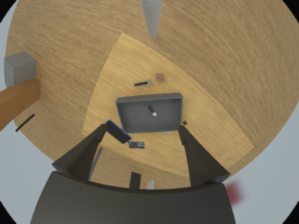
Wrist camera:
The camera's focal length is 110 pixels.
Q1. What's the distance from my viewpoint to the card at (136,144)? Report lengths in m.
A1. It's 0.549 metres away.

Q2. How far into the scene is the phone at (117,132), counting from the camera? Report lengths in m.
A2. It's about 0.501 metres away.

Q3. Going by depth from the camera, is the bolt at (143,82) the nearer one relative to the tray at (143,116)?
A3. Yes.

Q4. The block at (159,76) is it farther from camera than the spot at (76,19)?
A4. No.

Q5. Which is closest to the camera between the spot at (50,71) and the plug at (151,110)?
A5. The plug at (151,110) is closest.

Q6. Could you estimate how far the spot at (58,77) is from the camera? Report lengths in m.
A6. I'd estimate 1.214 metres.

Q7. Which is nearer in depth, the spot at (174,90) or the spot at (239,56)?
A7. The spot at (174,90) is closest.

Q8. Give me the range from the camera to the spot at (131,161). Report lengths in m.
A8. The depth is 2.097 metres.

